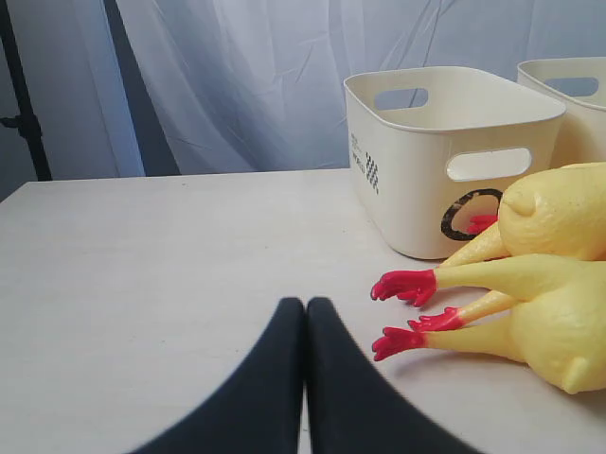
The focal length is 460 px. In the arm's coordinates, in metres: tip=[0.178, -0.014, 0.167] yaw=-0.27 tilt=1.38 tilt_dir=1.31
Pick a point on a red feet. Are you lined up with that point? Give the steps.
Red feet: at (407, 285)
Spot straight below the gripper: below the image
Gap right in the image ≈ 0.068 m
Gap up in the image ≈ 0.160 m
Image right, in the arm's axes = (cos(yaw), sin(yaw)) = (cos(-0.27), sin(-0.27)) = (0.964, -0.267)
Image up, in the arm's axes = (-sin(yaw), cos(yaw)) = (0.267, 0.964)
Move = gap right × image right + gap up × image up = 0.068 × (0.964, -0.267) + 0.160 × (0.267, 0.964) = (0.108, 0.136) m
Target = tip + move = (0.178, -0.014) + (0.108, 0.136) = (0.286, 0.122) m
Length of the move = √(0.108² + 0.136²) = 0.174 m
Lined up (within 0.02 m)? 0.174 ≥ 0.02, so no
